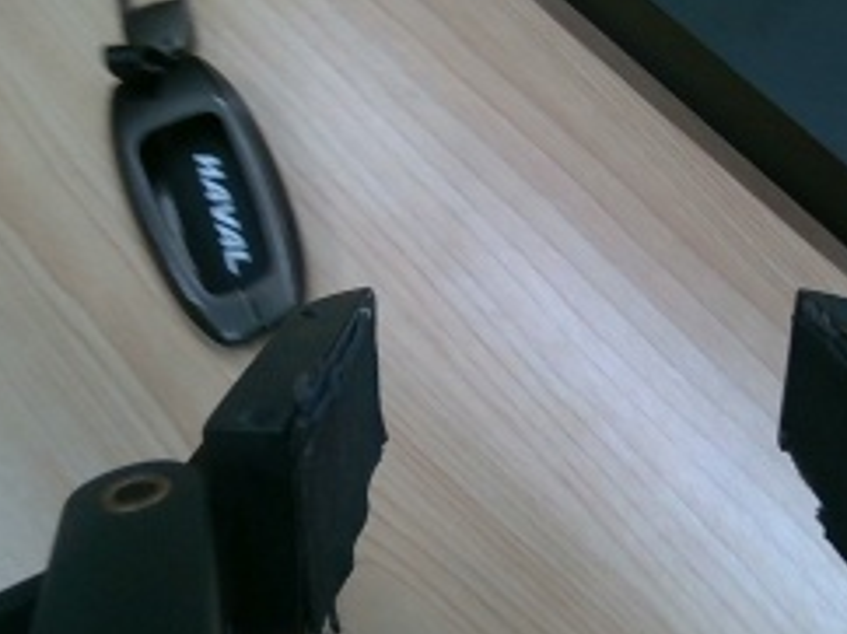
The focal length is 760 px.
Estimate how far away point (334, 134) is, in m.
0.234
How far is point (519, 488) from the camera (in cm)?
20.5
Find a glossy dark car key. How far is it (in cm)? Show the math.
Pixel: (204, 190)
Edges: (126, 182), (251, 120)
Span in the image = √((251 - 126)² + (182 - 120)²) = 140 px
True span ≈ 3.8 cm
Depth = focal length × true span / span in the image = 760 × 3.8 / 140 = 20.6 cm
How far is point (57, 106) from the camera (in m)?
0.234
